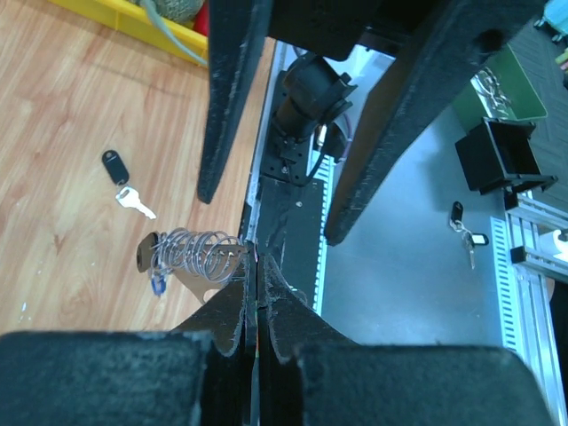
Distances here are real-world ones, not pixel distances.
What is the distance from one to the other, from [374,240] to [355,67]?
258 mm

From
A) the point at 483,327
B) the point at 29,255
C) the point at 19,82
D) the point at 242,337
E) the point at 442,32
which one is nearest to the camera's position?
the point at 242,337

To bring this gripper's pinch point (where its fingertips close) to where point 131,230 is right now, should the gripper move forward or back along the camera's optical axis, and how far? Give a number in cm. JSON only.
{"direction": "forward", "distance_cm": 30.4}

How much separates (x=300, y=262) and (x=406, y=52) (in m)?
0.42

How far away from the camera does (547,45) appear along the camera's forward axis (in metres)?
3.07

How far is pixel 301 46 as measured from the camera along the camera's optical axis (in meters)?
0.17

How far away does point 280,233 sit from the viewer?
21.00 inches

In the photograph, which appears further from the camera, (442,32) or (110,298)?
(110,298)

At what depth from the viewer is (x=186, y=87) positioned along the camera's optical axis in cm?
55.7

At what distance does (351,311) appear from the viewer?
1.766ft

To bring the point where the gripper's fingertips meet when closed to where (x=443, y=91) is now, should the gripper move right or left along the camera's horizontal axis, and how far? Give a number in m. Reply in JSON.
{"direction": "right", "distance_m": 0.058}

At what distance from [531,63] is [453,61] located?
3412mm

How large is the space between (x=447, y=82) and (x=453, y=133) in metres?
0.73

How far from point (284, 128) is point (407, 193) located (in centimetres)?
24.6

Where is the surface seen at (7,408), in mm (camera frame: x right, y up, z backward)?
(-22, -15, -28)

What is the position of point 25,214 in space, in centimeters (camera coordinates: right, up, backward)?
(-28.9, -0.1, -40.8)

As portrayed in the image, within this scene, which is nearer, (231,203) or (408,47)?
(408,47)

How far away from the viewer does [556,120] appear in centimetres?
271.7

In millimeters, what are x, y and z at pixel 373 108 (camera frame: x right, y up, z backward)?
(33, 39, -145)

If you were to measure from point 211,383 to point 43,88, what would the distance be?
0.55 meters

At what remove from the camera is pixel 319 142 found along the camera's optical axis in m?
0.62

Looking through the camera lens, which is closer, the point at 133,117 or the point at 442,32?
the point at 442,32

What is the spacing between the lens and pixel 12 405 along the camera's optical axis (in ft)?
0.09

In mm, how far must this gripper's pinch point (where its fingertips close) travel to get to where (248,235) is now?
370

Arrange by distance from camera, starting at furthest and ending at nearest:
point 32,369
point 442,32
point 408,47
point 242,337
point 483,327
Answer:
point 483,327 → point 408,47 → point 442,32 → point 242,337 → point 32,369

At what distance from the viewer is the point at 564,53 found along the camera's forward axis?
3052 millimetres

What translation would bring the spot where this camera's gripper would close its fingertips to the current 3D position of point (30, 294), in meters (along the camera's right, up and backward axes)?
(-0.256, -0.067, -0.235)
